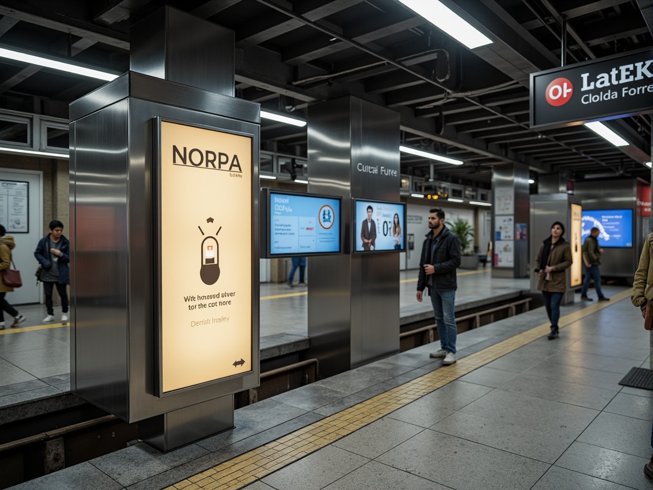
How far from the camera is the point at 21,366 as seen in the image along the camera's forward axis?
494 centimetres

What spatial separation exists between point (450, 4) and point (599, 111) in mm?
1688

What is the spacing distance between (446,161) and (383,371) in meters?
7.66

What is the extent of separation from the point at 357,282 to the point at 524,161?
1046 cm

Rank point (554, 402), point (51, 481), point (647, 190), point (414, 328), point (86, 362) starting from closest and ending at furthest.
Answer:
1. point (51, 481)
2. point (86, 362)
3. point (554, 402)
4. point (414, 328)
5. point (647, 190)

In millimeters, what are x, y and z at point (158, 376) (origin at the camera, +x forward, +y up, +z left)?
(3254, -876, 1122)

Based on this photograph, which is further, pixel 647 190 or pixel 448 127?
pixel 647 190

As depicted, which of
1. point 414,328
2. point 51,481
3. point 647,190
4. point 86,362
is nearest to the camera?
point 51,481

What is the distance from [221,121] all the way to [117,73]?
229 cm

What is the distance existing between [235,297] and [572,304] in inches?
369

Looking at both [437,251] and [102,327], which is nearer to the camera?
[102,327]

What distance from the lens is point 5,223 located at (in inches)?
355

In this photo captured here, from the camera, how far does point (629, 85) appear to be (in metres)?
4.12

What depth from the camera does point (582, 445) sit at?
3507 mm

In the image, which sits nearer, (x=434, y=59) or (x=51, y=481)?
(x=51, y=481)

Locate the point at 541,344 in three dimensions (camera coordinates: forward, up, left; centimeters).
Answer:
(678, -138, -299)

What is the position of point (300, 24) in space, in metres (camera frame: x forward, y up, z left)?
(4.86, 2.19, 0.26)

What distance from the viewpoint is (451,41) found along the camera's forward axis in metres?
5.89

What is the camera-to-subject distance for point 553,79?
4561 millimetres

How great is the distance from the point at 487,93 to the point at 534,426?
5123mm

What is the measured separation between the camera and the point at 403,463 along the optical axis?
129 inches

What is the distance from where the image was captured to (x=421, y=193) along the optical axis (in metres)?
16.6

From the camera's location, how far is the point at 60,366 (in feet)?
16.1
